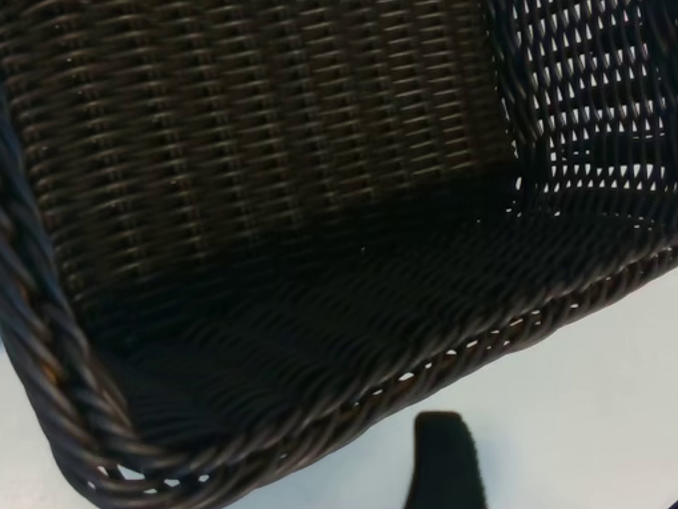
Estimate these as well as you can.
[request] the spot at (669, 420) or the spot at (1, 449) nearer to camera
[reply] the spot at (1, 449)
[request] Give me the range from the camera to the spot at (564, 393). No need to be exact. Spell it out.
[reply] three hundred seventy millimetres
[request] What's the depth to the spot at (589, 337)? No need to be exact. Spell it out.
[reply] three hundred eighty millimetres
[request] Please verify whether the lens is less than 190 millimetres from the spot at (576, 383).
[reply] no
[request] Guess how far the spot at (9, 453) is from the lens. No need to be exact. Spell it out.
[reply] two hundred twenty millimetres
